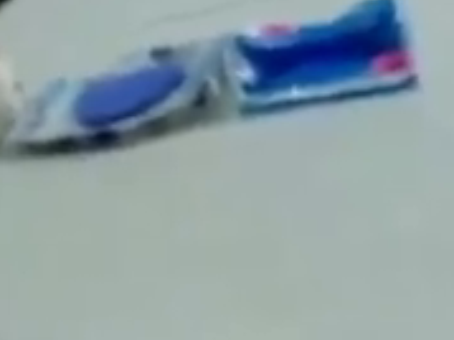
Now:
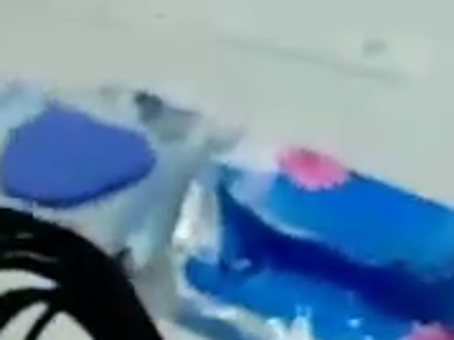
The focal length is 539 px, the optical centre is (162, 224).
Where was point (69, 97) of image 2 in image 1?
[100, 72]
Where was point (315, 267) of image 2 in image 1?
[308, 57]
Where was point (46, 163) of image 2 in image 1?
[115, 100]
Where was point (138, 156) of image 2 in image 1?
[173, 72]
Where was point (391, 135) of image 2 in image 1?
[314, 9]
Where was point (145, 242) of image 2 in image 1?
[214, 80]
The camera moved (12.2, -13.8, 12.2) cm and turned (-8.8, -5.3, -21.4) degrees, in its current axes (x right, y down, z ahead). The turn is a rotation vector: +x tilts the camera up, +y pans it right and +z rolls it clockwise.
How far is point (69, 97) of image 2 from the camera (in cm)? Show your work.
Same point in image 1: (100, 72)
Lens distortion: too large to triangulate
Estimated depth ≈ 36.2 cm
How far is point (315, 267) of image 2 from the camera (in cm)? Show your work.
Same point in image 1: (308, 57)
Lens distortion: too large to triangulate
Estimated depth ≈ 21.2 cm
